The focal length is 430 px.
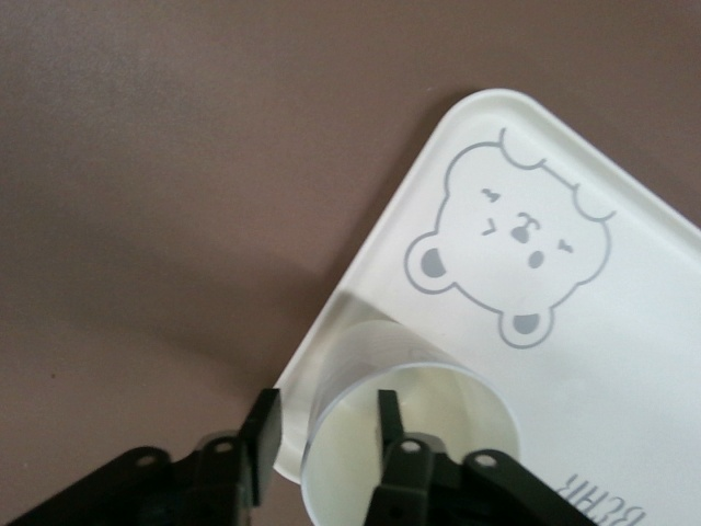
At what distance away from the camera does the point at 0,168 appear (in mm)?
187

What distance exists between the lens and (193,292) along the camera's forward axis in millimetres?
206

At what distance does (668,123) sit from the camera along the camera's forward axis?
22.1cm

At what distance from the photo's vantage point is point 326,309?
8.13 inches

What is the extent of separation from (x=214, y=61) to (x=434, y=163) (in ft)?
0.37

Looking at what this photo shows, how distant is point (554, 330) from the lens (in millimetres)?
229

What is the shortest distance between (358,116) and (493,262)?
100 millimetres

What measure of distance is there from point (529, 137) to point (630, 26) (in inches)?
2.97

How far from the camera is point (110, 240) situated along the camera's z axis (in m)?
0.20

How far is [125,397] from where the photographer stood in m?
0.21

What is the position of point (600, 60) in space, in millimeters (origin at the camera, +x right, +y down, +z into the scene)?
(124, -104, 211)

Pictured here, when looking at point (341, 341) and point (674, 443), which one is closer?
point (341, 341)

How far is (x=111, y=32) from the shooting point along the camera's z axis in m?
0.18

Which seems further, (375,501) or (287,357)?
(287,357)

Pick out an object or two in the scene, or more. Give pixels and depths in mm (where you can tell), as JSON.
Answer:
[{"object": "tray", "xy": [612, 362], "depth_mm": 237}, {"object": "cup", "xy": [427, 427]}]

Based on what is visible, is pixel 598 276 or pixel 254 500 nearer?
pixel 254 500

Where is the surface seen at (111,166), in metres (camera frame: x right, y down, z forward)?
(-0.111, -0.046, 0.192)

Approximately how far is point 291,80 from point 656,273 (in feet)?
0.71
